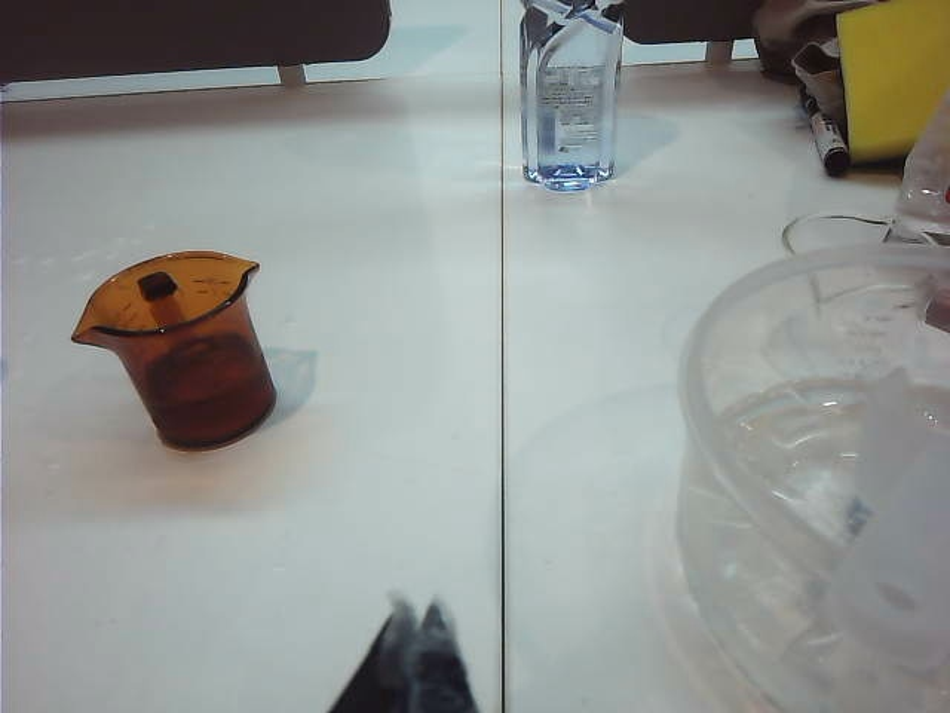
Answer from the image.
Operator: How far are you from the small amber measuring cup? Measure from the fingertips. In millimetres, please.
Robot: 191 millimetres
